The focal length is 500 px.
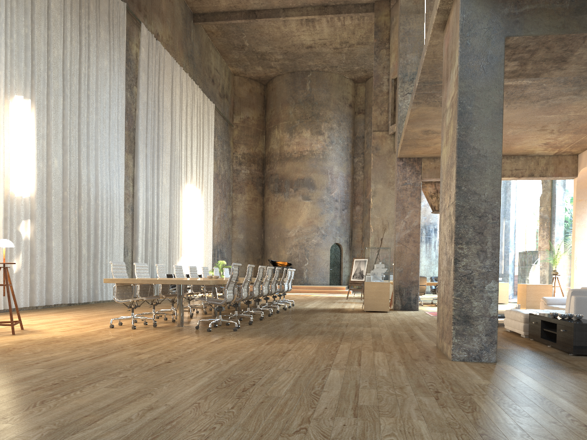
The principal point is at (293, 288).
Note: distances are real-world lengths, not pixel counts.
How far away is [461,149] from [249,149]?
936 inches

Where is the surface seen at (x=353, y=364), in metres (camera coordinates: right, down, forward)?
(0.59, 0.74, 4.88)

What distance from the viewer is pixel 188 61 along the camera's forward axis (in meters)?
20.3

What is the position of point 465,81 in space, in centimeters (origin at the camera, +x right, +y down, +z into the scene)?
(173, -209, 508)

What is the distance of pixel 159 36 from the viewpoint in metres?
17.4

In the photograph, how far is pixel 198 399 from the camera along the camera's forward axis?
341 centimetres

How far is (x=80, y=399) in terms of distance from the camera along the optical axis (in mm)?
3360

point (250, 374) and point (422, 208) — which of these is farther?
point (422, 208)

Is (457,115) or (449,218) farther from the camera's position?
(449,218)

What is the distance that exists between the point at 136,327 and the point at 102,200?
23.3 ft

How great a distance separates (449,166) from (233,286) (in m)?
3.75

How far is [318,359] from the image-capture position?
5.12 m

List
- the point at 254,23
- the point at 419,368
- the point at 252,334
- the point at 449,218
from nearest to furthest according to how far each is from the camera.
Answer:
the point at 419,368, the point at 449,218, the point at 252,334, the point at 254,23

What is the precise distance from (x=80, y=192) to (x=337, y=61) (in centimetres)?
1718

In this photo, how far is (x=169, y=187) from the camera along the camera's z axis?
1817cm

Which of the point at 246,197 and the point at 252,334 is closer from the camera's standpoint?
the point at 252,334

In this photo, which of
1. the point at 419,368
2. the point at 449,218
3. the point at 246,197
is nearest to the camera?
the point at 419,368

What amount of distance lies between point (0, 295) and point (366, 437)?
9464 millimetres

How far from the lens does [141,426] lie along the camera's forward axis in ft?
9.16

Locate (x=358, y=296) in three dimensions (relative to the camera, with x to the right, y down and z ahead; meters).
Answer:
(2.75, 0.35, 21.26)

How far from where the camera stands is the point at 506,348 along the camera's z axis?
618 centimetres

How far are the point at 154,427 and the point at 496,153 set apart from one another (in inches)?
165

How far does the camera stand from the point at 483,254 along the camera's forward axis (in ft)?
16.7
